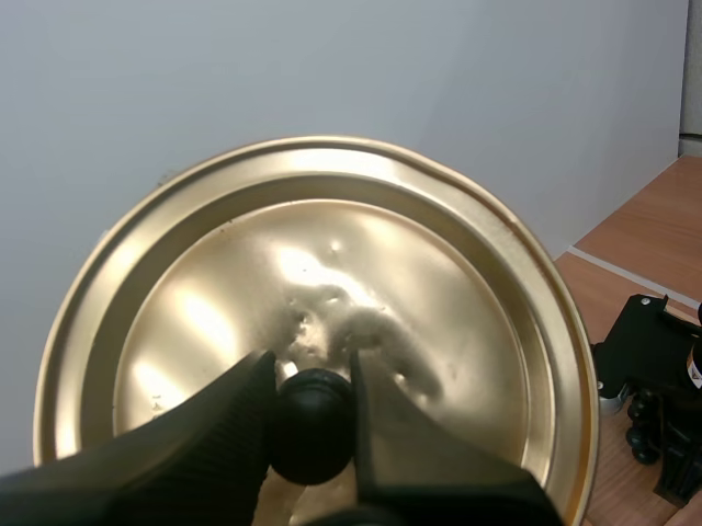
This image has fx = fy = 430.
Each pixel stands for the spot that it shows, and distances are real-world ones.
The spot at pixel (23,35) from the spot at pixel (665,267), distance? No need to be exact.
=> Approx. 71 centimetres
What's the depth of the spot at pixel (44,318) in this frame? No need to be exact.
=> Approx. 34 centimetres
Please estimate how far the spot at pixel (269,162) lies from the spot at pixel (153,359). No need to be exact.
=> Approx. 8 centimetres
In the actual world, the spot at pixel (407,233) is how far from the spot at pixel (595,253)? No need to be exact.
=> Approx. 59 centimetres
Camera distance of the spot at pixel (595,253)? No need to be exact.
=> Approx. 63 centimetres
